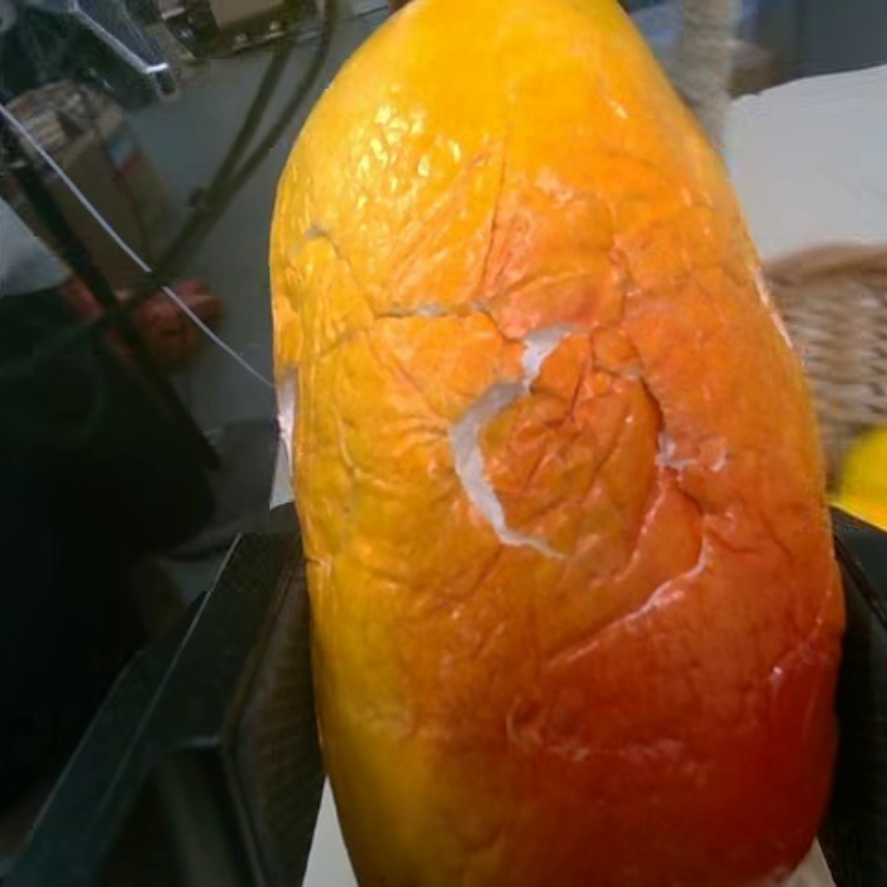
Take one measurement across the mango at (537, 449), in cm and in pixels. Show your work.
True size: about 4.8 cm
Endpoints: (295, 480), (813, 414)
Size in pixels = sqrt((813 - 295)^2 + (480 - 414)^2) = 522 px
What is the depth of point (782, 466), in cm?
6.2
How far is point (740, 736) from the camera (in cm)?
5.9
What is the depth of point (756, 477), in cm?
6.0
